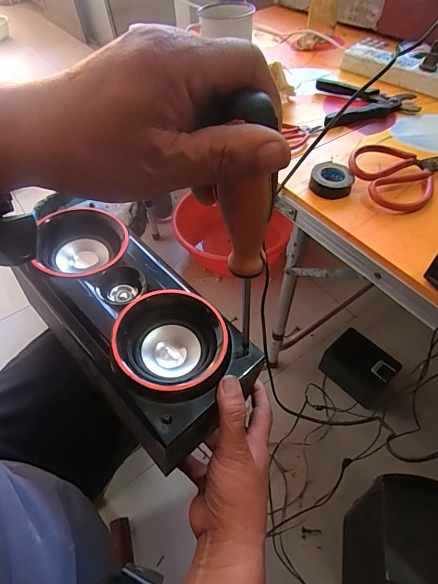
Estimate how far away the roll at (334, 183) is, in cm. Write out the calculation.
Opposite edges: (309, 181), (354, 181)
Real size across the line of sight ≈ 5.8 cm
Apparent size = 354 - 309 = 45 px
Focal length ≈ 360 px
Depth = focal length · real size / apparent size = 360 · 5.8 / 45 = 46.4 cm
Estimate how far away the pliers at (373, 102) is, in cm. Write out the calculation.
Opposite edges: (316, 88), (420, 108)
Real size across the line of sight ≈ 17.3 cm
Apparent size = √((420 - 316)² + (108 - 88)²) = 106 px
Depth = focal length · real size / apparent size = 360 · 17.3 / 106 = 58.8 cm
